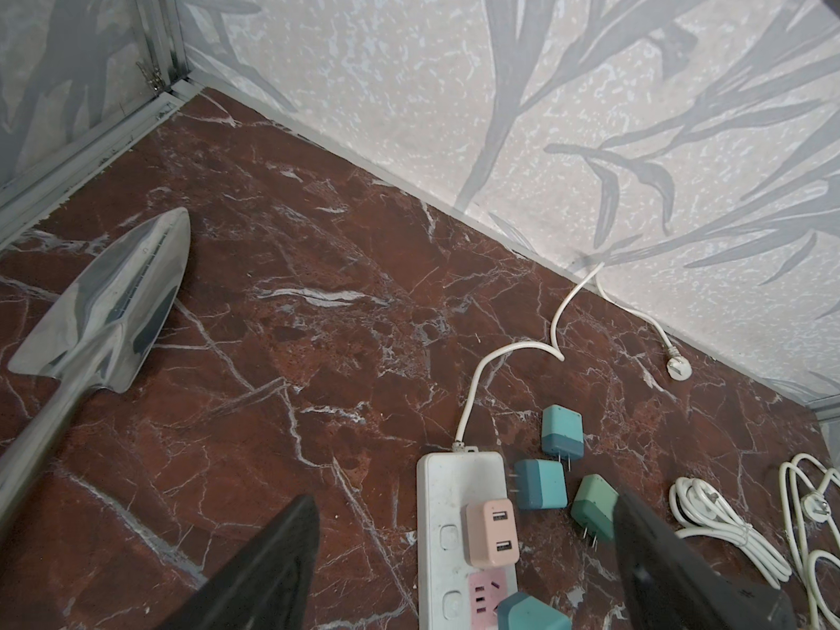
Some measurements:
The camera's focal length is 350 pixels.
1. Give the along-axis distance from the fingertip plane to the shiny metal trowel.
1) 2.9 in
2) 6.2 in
2) 6.2 in
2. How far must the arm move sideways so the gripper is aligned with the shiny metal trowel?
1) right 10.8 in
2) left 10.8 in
2) left 10.8 in
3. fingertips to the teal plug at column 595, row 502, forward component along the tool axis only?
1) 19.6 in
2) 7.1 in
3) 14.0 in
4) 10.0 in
2) 7.1 in
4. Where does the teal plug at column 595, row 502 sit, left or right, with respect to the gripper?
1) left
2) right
2) right
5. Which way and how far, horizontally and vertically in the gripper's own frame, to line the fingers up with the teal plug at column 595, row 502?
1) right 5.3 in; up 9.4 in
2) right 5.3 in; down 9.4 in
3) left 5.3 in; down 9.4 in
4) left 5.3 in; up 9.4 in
2) right 5.3 in; down 9.4 in
